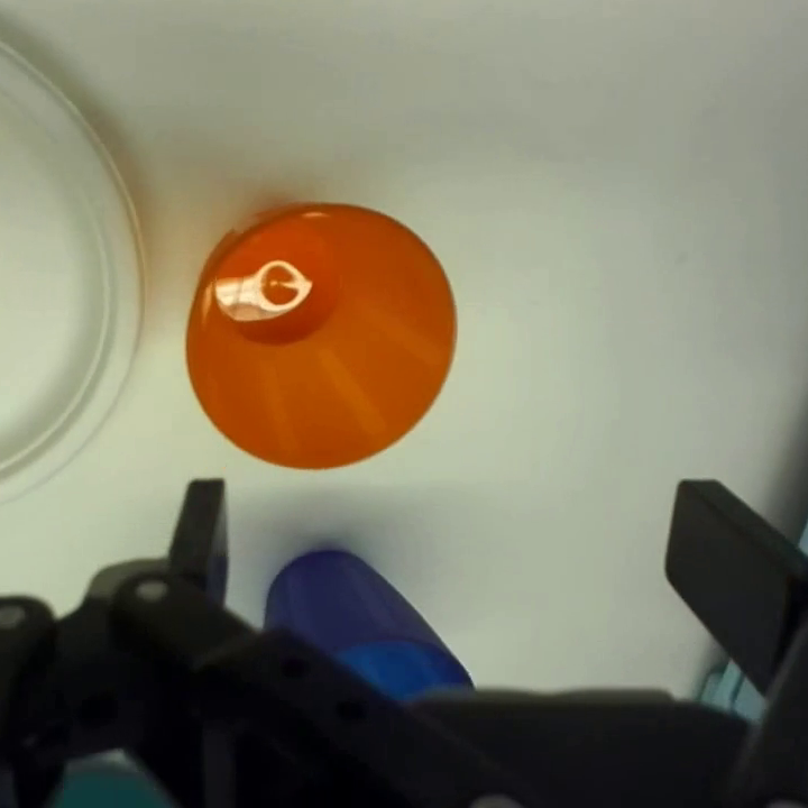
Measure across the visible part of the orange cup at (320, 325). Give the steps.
True size ≈ 7.8 cm
Edge pixels: (320, 204), (320, 469)
Size in pixels = 469 − 204 = 265 px
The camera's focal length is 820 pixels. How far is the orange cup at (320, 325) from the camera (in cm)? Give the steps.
Distance from the camera = focal length × true size / size in pixels = 820 × 7.8 / 265 = 24.1 cm
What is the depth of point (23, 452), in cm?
30.7
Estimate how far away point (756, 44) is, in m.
0.302
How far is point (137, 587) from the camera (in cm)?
11.6
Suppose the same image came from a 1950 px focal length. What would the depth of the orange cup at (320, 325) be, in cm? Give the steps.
Distance from the camera = focal length × true size / size in pixels = 1950 × 7.8 / 265 = 57.4 cm
